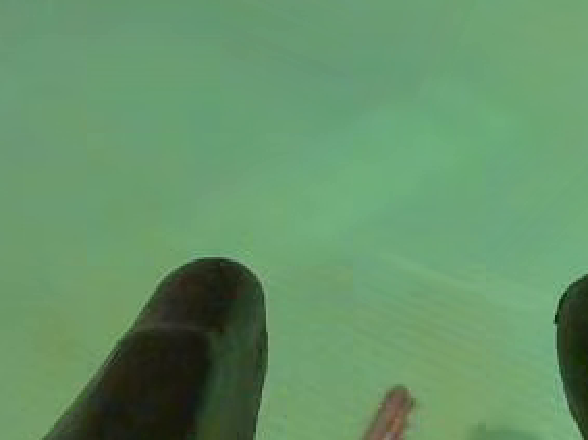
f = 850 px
From the camera's point of view, is the spot at (287, 86) more than 0.18m away?

yes

From the camera's point of view, is the spot at (335, 119) more than 0.5m away?

no

From the camera's point of view, is the spot at (497, 206) more than 0.4m away?

no

From the camera's point of view, is the spot at (173, 94) more than 0.8m away?

no

From the camera's point of view, is the spot at (553, 231) more than 0.14m away?

yes

